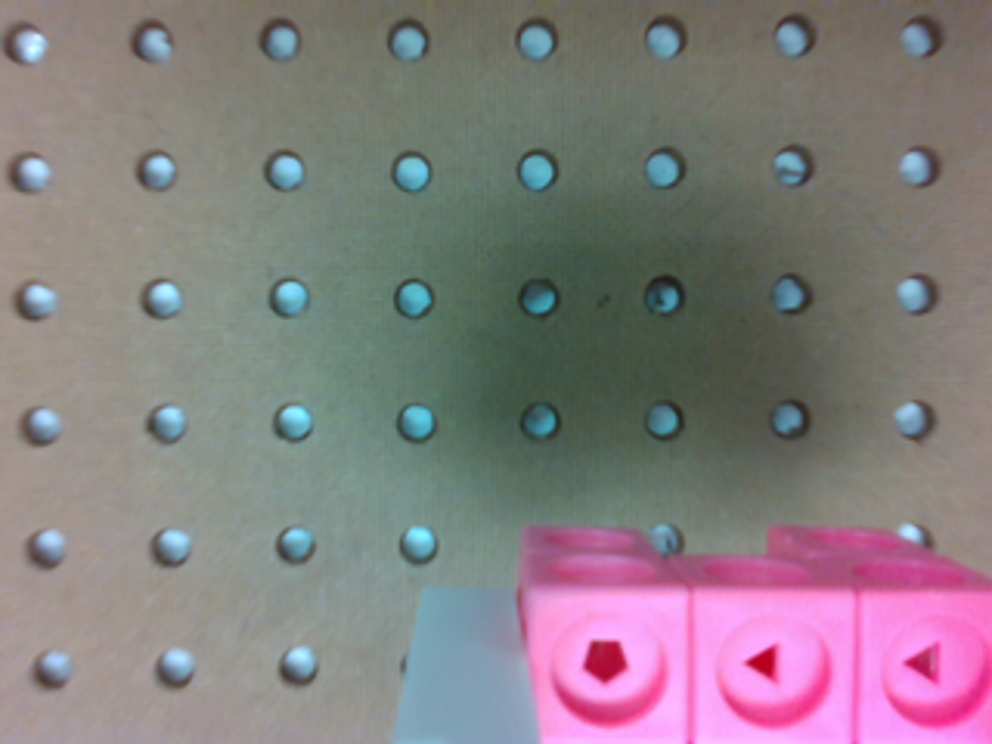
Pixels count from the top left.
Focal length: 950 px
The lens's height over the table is 7.6 inches.
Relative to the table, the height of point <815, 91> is 0.0 inches.
